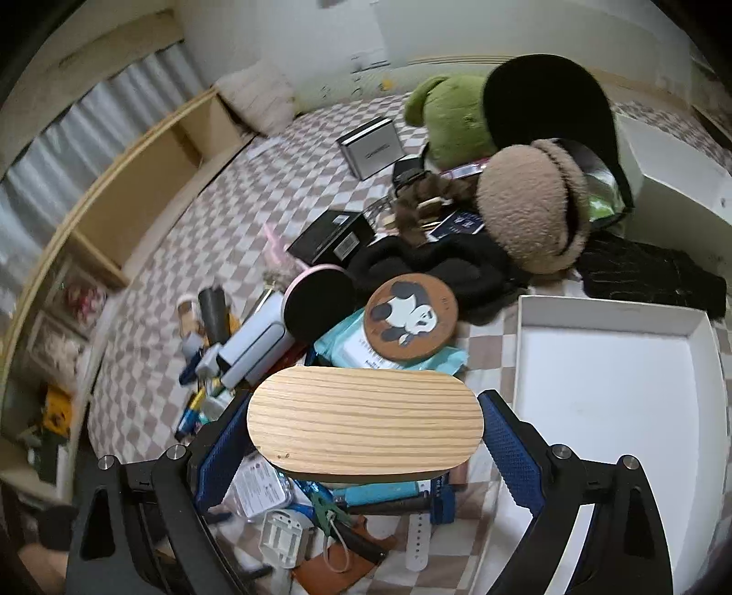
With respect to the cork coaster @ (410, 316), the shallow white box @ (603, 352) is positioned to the right in the frame.
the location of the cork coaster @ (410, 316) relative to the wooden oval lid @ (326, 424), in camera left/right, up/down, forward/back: 2 inches right, 1 inch up and 7 inches forward
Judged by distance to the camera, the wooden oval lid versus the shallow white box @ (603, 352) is closer.
